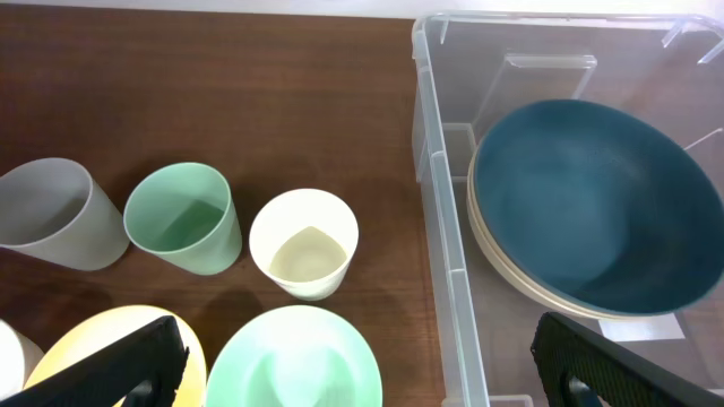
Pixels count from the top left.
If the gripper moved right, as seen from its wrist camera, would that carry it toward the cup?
No.
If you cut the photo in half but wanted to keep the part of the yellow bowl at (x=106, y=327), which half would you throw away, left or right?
Right.
